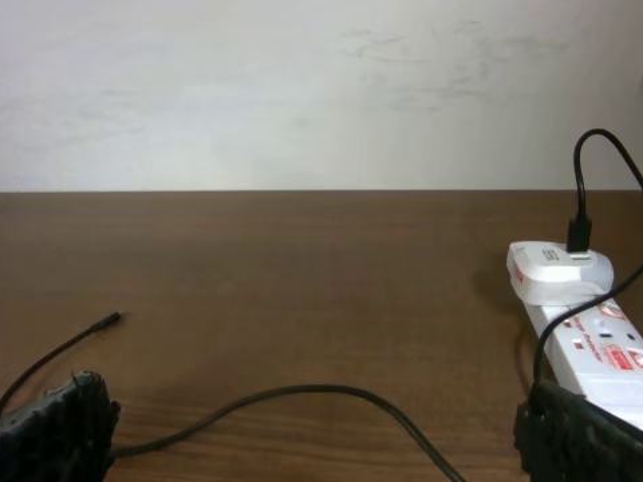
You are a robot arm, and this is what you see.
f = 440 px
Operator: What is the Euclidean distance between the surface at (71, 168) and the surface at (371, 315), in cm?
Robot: 53
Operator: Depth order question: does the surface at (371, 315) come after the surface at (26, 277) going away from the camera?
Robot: No
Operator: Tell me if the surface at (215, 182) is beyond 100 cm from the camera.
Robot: No
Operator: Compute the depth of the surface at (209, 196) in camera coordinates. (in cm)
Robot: 63
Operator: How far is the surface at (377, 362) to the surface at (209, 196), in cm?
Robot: 39
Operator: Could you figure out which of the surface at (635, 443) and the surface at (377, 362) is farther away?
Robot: surface at (377, 362)
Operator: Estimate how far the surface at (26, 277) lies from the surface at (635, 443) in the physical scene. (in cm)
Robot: 54
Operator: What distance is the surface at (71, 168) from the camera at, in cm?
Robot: 65
